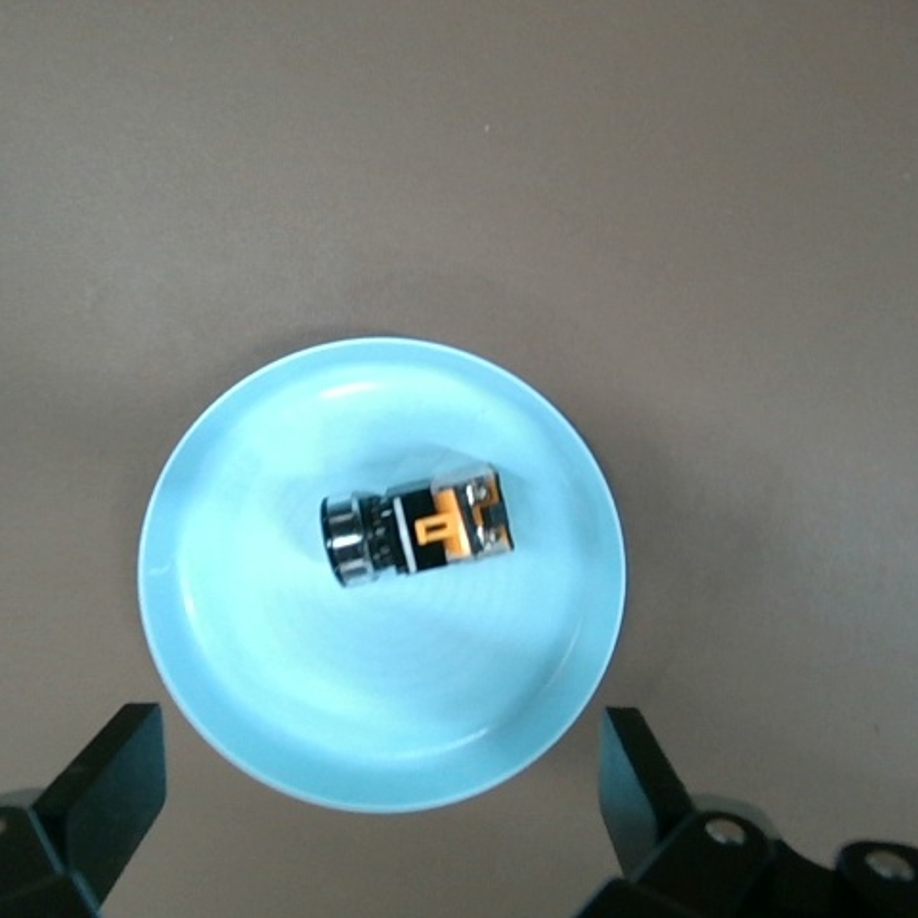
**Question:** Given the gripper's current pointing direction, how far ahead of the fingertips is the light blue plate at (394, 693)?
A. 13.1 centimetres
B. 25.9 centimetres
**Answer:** A

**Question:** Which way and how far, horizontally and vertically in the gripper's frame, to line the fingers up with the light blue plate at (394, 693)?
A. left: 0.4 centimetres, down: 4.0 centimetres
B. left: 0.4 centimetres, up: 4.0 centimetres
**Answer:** A

